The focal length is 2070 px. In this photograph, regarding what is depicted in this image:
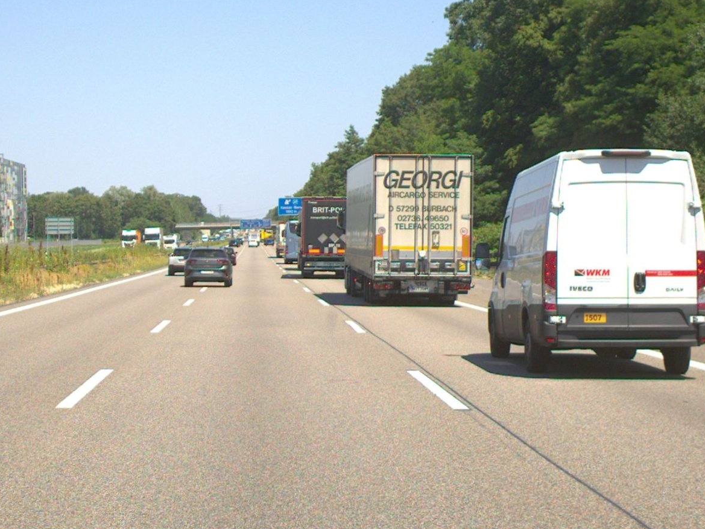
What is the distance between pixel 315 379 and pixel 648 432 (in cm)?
710

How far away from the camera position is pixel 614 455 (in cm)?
1562

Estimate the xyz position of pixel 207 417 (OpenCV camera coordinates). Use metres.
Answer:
(-1.32, 1.38, 18.83)

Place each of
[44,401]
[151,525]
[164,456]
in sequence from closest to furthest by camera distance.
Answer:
[151,525]
[164,456]
[44,401]

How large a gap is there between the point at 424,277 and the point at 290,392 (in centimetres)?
3136

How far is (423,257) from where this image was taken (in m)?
53.0

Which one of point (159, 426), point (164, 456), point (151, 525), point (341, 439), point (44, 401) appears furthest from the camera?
point (44, 401)

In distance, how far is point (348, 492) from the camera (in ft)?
43.1

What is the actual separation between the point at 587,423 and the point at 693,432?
1078mm

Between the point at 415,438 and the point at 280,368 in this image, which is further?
the point at 280,368

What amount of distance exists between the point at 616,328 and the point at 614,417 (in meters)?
3.71

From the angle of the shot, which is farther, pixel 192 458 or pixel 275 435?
pixel 275 435

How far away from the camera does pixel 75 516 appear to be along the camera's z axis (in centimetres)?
1189

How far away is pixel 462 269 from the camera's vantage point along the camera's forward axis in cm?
5313

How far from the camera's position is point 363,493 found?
518 inches

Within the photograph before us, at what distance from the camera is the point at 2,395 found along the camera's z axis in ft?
69.6

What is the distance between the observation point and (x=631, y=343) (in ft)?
75.1

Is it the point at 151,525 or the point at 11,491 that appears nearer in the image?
the point at 151,525

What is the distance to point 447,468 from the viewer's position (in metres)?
14.7

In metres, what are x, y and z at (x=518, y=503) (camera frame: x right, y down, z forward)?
(1.01, 1.45, 12.63)

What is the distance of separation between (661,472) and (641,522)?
235 centimetres

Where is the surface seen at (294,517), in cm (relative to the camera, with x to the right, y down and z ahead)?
(-33, 145, 1191)

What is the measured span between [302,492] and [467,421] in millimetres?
5665
